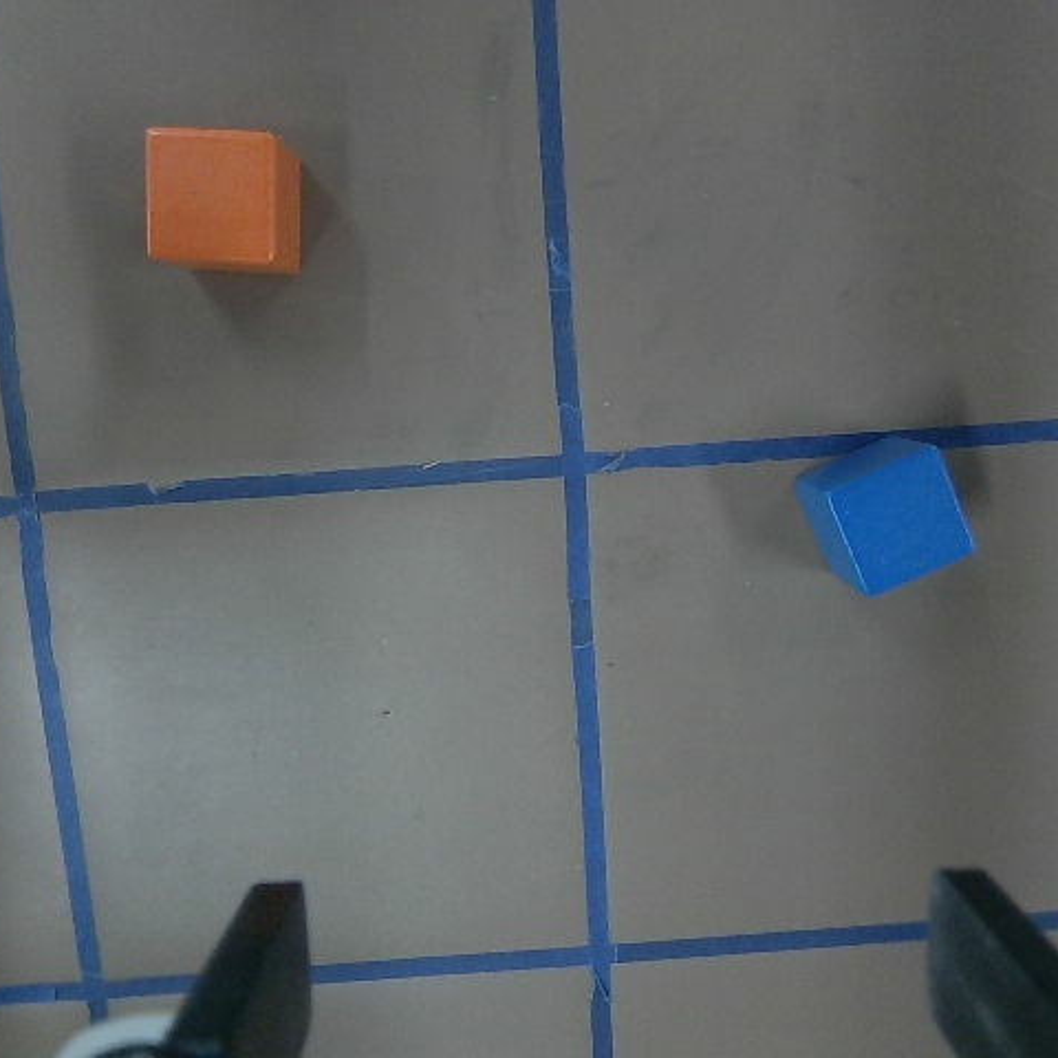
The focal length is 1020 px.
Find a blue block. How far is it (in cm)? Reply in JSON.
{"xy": [887, 516], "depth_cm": 41.3}
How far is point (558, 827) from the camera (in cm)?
48.5
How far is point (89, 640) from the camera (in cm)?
46.7
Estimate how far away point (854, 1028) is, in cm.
50.5
